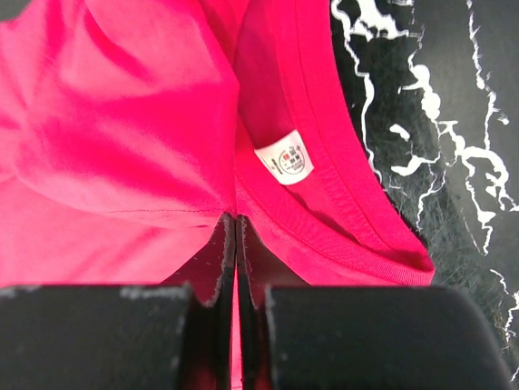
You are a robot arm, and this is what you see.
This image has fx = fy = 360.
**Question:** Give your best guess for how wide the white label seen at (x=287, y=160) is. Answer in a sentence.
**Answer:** The real-world width of the white label seen at (x=287, y=160) is close to 2.4 centimetres.

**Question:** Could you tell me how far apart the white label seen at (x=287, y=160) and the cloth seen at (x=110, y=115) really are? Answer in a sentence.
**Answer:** Between the white label seen at (x=287, y=160) and the cloth seen at (x=110, y=115), the distance is 10.2 centimetres.

